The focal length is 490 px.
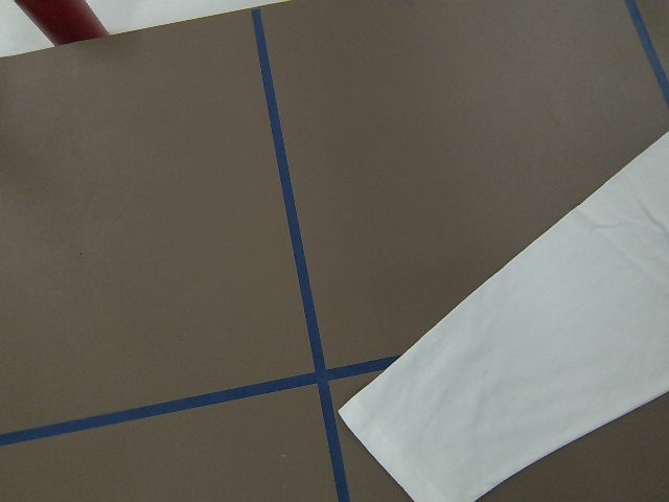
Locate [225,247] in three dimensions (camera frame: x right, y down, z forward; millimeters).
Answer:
(-106, -6, 470)

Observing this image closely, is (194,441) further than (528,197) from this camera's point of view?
No

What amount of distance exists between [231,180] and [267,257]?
8.8 cm

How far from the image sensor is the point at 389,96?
503 mm

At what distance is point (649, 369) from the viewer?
0.43m

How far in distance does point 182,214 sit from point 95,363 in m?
0.16

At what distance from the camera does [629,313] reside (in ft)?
1.46

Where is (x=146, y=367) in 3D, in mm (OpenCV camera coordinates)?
(-173, 104, 446)

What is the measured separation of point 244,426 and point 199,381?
5.8 centimetres

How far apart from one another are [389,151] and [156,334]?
0.938ft

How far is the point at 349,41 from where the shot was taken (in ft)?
1.70

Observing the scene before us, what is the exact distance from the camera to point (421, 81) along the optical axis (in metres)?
0.51

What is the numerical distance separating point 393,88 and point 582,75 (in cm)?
19.6

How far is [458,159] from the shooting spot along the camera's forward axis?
19.07 inches

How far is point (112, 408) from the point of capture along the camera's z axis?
0.44m

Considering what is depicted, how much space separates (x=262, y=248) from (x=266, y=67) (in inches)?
7.78

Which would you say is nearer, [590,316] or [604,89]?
[590,316]

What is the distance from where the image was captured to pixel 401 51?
51.4cm

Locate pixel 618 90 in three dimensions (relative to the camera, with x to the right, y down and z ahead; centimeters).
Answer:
(29.0, -16.7, 49.6)

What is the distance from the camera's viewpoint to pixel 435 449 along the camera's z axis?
1.384 feet
